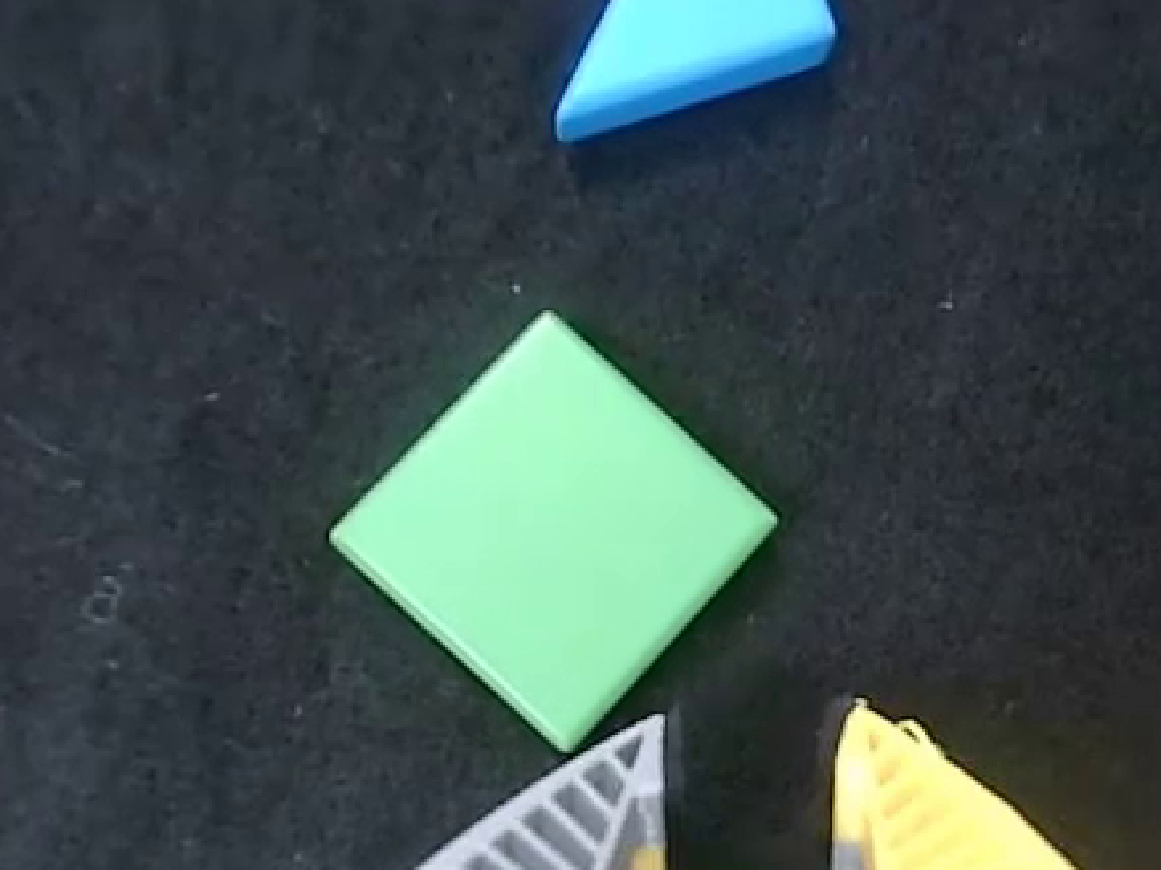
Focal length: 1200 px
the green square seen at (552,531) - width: 3.5 centimetres
